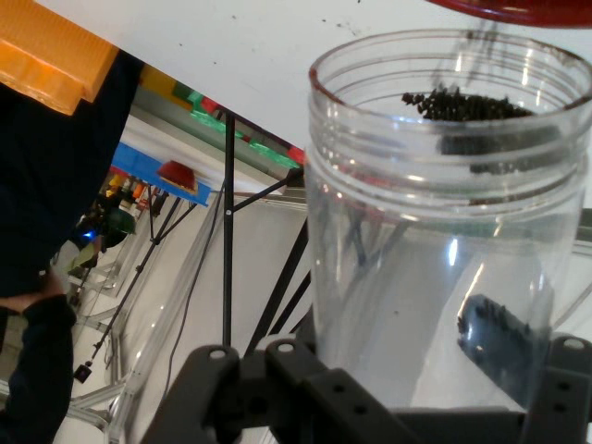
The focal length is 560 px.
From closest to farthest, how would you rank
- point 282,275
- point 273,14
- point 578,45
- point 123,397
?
1. point 578,45
2. point 273,14
3. point 282,275
4. point 123,397

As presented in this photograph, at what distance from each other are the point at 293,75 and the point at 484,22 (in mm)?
246

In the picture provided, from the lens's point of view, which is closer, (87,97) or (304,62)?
(304,62)

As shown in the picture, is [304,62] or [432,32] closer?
[432,32]

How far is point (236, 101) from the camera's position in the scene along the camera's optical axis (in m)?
0.73

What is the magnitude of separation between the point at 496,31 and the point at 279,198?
163.2 cm

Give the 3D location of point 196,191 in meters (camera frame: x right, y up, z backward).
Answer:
(-0.358, 0.114, -2.011)

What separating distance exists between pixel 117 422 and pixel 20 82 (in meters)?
2.75

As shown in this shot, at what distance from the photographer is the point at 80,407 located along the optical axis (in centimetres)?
353.6

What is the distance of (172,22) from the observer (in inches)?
21.42

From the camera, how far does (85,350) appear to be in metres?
4.83

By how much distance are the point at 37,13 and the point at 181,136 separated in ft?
1.75

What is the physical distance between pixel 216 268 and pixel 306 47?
2.21m

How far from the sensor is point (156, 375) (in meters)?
2.92

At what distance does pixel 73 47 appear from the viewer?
31.74 inches

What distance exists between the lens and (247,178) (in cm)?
136.9

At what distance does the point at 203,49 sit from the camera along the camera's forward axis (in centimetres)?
58.2

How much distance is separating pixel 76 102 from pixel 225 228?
31.4cm

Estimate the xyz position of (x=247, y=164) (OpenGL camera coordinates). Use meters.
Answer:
(-0.118, 0.141, -1.350)

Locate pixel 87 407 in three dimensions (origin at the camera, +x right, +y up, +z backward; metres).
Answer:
(-1.287, -1.142, -3.482)

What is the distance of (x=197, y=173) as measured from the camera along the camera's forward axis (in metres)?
1.87

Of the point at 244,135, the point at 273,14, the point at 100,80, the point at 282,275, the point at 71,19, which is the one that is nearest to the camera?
the point at 273,14

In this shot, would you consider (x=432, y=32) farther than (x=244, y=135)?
No
